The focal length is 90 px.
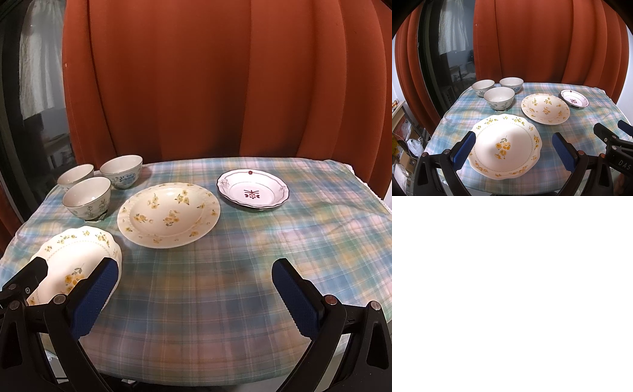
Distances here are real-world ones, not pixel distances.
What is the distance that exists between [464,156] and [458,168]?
0.62 inches

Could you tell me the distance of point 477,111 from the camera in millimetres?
376

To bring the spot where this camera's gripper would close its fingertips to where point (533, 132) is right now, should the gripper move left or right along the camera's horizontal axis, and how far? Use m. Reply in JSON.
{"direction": "right", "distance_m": 0.061}

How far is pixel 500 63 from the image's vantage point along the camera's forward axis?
52.3cm

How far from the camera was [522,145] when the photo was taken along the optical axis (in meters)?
0.25

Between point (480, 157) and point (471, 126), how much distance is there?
12.9 cm

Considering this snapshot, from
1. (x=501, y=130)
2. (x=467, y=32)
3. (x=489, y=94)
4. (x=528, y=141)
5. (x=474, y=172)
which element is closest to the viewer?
(x=474, y=172)

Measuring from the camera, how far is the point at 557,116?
34.1cm

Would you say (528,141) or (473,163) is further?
(528,141)

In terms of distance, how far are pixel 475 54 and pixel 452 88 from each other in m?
1.12

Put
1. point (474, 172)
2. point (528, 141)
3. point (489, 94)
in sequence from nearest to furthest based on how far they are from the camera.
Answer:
point (474, 172)
point (528, 141)
point (489, 94)

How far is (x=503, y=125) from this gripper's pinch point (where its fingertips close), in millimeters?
192

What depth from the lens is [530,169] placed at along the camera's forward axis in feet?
0.63

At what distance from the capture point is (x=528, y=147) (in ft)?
0.80

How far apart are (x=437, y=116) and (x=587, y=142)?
1.30 metres

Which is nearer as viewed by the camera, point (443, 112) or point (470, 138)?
point (470, 138)

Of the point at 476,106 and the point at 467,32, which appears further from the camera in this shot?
the point at 467,32

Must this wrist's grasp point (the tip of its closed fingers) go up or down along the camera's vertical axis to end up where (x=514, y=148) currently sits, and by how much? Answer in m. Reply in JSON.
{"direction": "down", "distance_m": 0.091}

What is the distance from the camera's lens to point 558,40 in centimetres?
42.5

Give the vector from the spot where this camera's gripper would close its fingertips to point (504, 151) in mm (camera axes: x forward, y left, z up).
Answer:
(109, 25, -96)

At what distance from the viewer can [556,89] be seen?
545 mm

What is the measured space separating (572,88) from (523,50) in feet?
1.41

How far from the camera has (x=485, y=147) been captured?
9.65 inches

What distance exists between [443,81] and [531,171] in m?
1.38

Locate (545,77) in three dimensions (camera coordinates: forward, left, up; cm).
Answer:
(59.5, -22.4, 19.2)

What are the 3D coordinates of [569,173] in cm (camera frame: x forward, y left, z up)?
(16.4, -15.3, -18.6)

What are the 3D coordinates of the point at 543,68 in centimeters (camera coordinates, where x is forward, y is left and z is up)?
(55.9, -20.0, 24.0)
